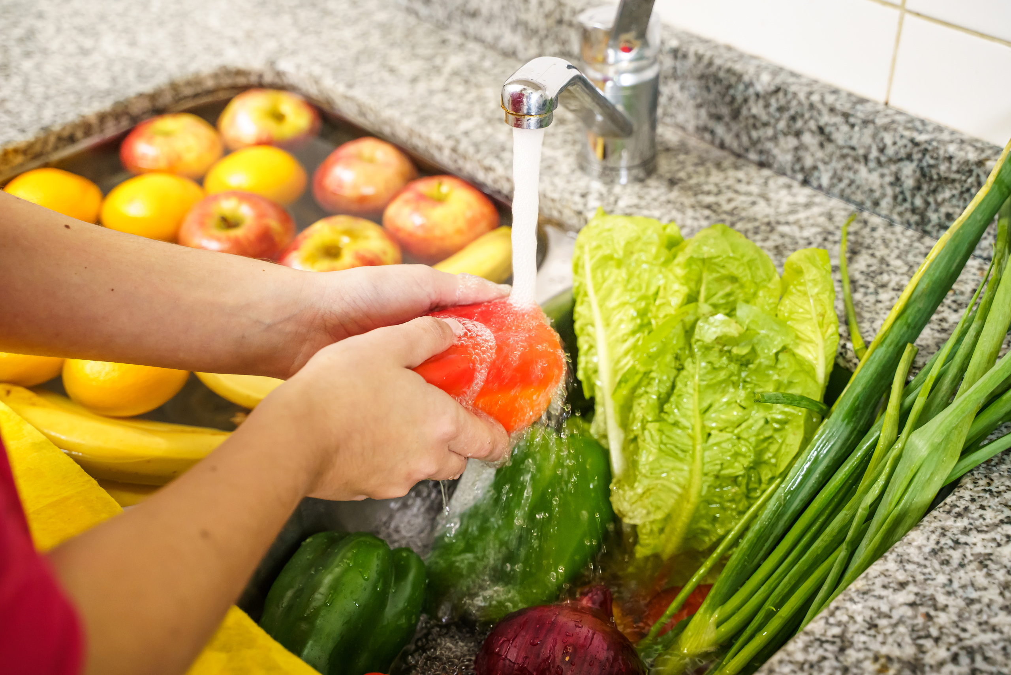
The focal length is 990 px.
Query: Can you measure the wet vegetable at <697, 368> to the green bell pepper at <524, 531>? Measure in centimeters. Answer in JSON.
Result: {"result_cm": 13.8}
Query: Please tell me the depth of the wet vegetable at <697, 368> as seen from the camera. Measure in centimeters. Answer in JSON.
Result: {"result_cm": 55.1}
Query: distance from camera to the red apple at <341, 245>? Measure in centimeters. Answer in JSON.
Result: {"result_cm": 71.2}
